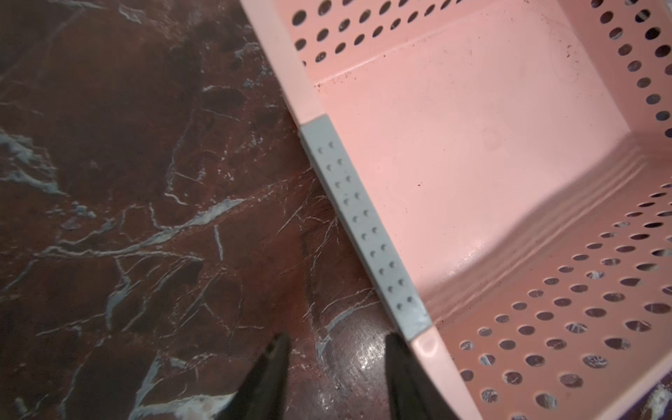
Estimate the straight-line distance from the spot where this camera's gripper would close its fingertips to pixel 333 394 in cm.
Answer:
8.7

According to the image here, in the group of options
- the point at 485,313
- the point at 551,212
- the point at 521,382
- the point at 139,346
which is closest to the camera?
the point at 521,382

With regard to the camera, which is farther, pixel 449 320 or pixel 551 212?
pixel 551 212

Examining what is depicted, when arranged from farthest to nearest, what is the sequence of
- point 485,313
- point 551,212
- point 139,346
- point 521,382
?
1. point 551,212
2. point 485,313
3. point 139,346
4. point 521,382

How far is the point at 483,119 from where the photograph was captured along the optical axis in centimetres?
18.9

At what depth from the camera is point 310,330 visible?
15.6 cm

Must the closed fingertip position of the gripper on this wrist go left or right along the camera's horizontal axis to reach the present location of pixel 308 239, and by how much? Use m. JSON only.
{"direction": "left", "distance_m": 0.018}

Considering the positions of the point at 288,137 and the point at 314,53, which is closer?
the point at 314,53

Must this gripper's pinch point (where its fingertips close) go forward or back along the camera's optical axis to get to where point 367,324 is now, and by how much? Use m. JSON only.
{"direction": "forward", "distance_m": 0.066}

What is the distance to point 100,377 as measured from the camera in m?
0.136

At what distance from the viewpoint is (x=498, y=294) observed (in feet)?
0.552

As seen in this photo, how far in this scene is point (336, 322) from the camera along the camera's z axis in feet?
0.520

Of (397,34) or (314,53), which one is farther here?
(397,34)

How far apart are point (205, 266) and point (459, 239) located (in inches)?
6.95

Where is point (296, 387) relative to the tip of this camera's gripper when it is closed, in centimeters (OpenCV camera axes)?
(-2.5, 5.7, 5.6)

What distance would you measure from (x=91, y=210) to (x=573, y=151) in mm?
358

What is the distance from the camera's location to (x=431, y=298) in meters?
0.167

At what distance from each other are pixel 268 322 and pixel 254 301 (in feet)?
0.051

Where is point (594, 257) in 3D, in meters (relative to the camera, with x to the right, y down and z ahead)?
(0.177, 0.031, 0.160)

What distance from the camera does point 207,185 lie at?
15.6 centimetres

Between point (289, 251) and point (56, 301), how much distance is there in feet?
0.447

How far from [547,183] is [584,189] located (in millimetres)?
35

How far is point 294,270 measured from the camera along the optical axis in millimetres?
158

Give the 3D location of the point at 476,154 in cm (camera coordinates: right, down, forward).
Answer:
(11.1, -4.0, 18.4)

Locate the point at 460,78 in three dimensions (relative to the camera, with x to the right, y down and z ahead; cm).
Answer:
(10.1, -9.9, 19.0)

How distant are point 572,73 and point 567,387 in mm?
234

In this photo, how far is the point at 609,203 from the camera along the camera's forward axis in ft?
0.622
